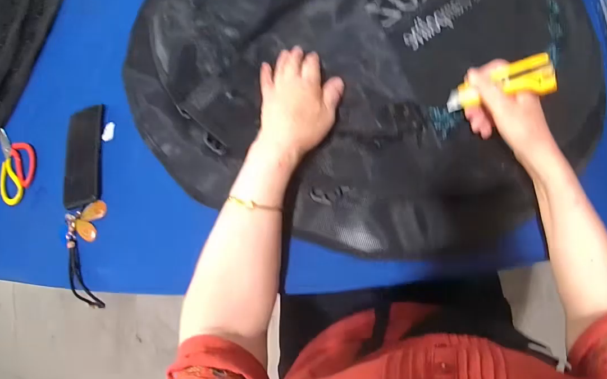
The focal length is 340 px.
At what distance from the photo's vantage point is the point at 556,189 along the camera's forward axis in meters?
0.302

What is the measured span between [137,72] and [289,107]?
0.938 feet

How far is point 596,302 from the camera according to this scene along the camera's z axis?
257 mm

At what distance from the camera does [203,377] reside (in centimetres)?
26.4

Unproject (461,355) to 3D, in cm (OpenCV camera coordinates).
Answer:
(13.6, 15.2, 25.8)

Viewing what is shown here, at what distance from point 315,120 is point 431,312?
0.284 meters

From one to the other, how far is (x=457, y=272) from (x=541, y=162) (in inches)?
7.22

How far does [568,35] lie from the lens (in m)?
0.455

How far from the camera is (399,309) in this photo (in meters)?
0.422

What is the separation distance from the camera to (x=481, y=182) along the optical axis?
0.400 meters

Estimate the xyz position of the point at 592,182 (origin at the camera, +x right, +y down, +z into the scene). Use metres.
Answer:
(0.444, -0.011, 0.395)

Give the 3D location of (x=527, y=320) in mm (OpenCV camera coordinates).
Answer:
(713, 441, 889)

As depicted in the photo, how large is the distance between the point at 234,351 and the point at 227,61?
15.06 inches

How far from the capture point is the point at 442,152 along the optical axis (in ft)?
1.335

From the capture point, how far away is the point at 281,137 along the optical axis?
0.376 metres

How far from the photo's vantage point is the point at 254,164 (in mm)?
377
